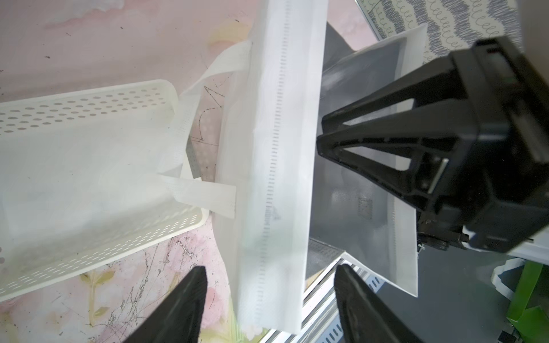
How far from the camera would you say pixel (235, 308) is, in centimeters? Approximately 11.5cm.
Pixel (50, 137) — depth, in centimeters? Somewhere near 30.6cm.
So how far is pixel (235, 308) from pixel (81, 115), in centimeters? Roughly 36.8cm in a straight line.
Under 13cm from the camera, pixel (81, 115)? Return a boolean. False
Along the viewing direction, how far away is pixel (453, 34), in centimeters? That's 44.7cm.
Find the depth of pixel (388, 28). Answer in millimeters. Approximately 546mm.
